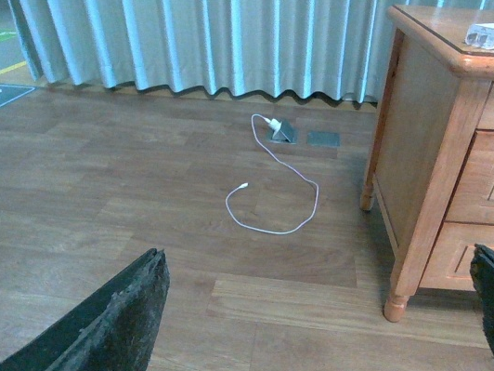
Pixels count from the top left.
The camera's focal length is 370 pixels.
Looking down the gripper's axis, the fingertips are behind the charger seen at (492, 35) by 37 cm.
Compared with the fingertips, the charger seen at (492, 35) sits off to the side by 24 cm to the right.
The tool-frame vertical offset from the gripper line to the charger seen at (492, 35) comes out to 1 cm up.
